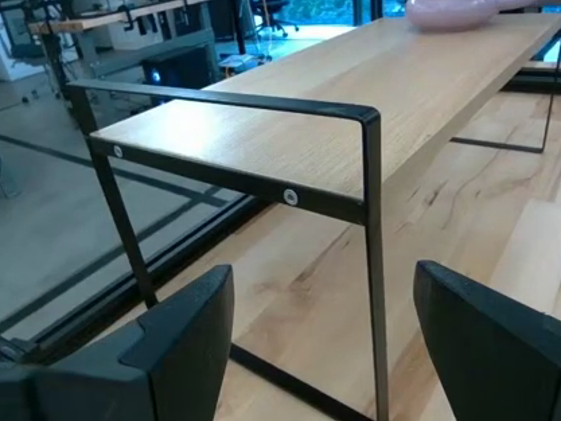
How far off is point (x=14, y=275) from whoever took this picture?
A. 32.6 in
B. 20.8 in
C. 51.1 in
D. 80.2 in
D
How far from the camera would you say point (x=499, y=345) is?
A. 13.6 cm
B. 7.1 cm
B
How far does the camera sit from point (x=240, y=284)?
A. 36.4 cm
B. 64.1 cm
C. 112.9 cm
A
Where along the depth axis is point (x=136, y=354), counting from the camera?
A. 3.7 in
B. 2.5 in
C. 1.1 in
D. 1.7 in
B
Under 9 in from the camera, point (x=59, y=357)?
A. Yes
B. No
B
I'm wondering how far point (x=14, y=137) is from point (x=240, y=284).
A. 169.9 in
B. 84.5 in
A
